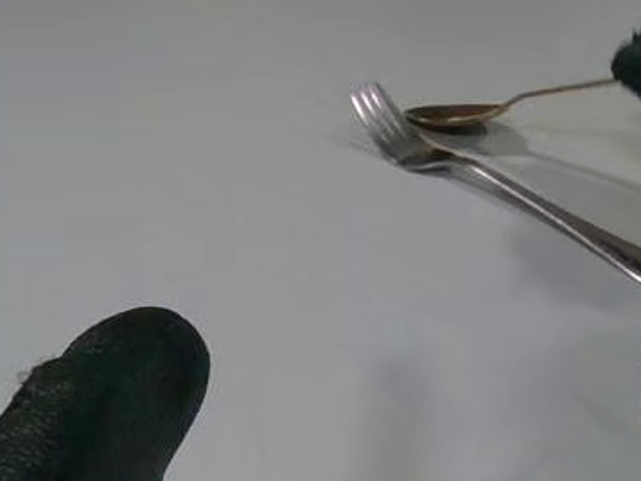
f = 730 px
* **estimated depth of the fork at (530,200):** 0.305 m
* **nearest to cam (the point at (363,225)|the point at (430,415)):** The point at (430,415)
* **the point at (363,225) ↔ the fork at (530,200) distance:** 0.070 m
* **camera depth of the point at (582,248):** 0.283 m
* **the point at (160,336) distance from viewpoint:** 0.090 m
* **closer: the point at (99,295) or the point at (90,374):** The point at (90,374)
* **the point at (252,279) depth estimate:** 0.280 m
